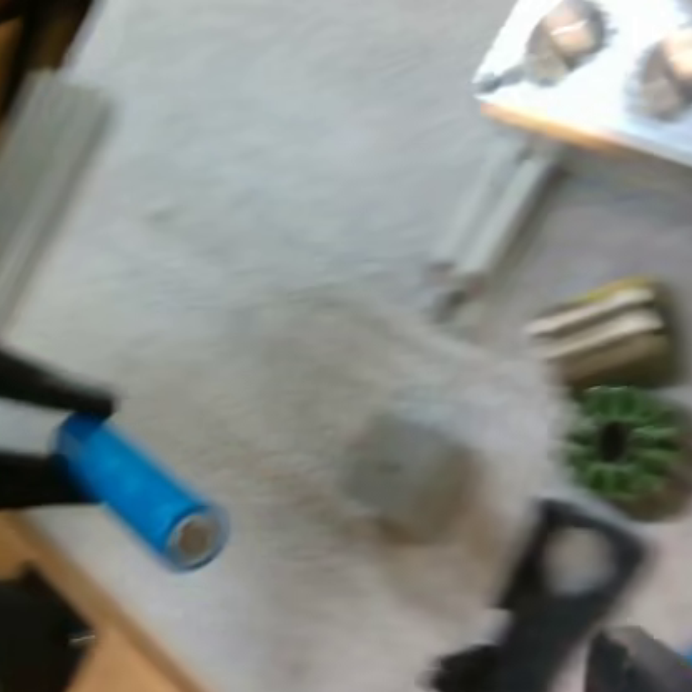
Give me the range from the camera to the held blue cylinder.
Roughly 23.9 cm.

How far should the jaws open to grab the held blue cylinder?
I'd estimate 1.5 cm.

